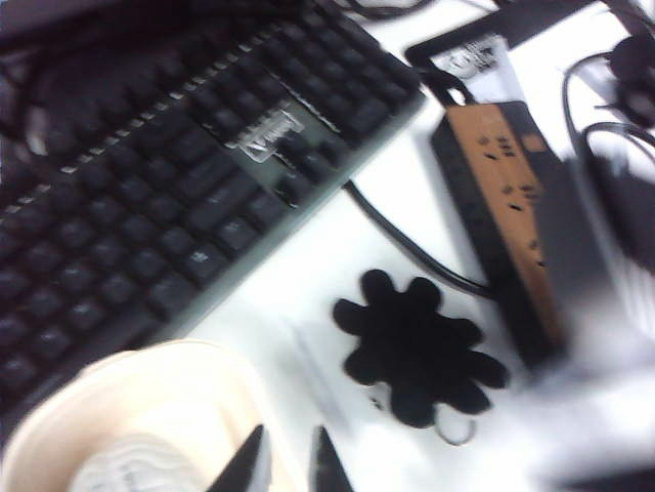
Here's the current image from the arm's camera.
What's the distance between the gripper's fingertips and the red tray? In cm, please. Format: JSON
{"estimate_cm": null}
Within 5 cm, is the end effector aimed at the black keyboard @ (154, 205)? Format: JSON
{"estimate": false}
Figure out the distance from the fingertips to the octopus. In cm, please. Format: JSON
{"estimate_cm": 15.4}
